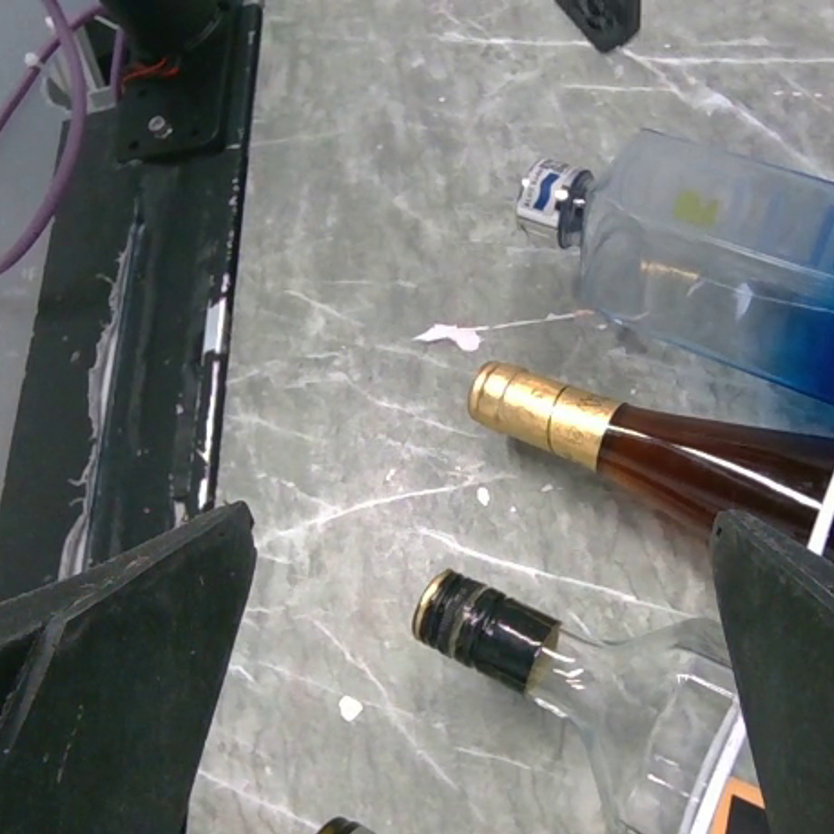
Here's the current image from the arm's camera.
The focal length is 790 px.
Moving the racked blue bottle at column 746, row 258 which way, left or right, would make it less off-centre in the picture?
left

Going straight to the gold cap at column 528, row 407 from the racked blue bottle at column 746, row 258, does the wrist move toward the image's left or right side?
left

